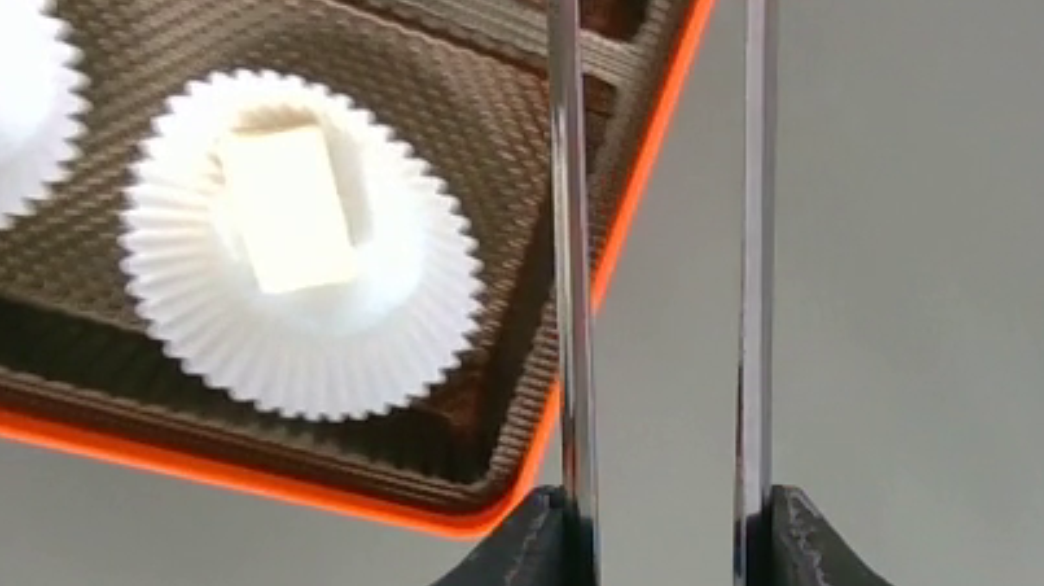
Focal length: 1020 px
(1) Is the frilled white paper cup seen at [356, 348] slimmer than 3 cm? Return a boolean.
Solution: False
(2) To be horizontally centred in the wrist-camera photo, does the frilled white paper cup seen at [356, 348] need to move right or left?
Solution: Right.
